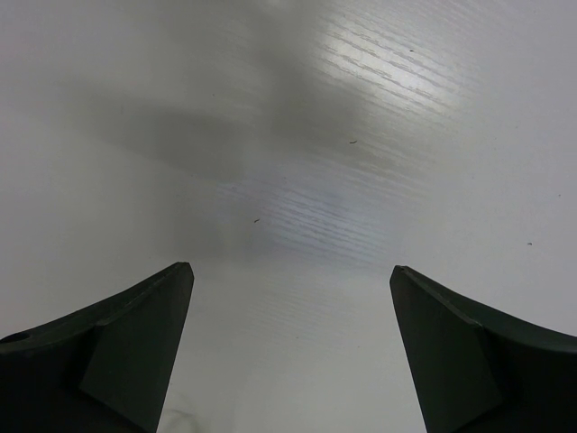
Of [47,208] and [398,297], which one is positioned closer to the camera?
[398,297]

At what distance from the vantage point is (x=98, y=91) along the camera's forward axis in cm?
16.6

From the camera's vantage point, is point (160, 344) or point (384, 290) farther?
point (384, 290)

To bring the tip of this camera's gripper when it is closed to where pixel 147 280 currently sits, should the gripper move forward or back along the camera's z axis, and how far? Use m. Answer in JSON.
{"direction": "back", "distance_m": 0.029}

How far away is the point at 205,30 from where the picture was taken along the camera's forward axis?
154mm

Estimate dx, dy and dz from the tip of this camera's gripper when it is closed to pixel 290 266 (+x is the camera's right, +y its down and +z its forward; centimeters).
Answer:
(0.0, 0.6, 6.3)

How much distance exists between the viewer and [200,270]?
21.3 cm

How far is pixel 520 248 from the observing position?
208 mm

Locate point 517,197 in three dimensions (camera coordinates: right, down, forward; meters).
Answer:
(0.122, -0.013, 0.193)

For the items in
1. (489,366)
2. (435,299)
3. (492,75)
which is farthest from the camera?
(492,75)

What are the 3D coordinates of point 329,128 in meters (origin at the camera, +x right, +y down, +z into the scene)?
(0.017, -0.046, 0.175)

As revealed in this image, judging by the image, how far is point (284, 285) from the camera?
21.9cm

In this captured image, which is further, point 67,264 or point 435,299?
point 67,264

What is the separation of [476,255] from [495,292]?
3.4 centimetres

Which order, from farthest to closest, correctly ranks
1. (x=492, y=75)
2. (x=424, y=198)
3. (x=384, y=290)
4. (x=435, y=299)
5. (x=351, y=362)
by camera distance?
(x=351, y=362) → (x=384, y=290) → (x=424, y=198) → (x=492, y=75) → (x=435, y=299)

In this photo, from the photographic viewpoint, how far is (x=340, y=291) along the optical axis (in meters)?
0.221

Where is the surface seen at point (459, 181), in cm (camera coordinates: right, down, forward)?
(8.8, -2.1, 18.8)

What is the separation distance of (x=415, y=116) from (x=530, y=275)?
0.129 m

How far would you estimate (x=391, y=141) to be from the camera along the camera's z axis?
0.178 m

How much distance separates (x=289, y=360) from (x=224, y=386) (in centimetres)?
5.6

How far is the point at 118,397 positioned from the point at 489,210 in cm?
19.4

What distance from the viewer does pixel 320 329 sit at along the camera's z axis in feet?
0.774

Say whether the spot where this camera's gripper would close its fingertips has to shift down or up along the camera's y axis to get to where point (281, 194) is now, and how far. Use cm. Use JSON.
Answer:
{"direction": "up", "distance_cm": 3.6}

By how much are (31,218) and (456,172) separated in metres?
0.234

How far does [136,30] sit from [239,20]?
0.149 feet

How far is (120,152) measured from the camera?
179 millimetres

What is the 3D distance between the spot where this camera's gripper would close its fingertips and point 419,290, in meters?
0.055
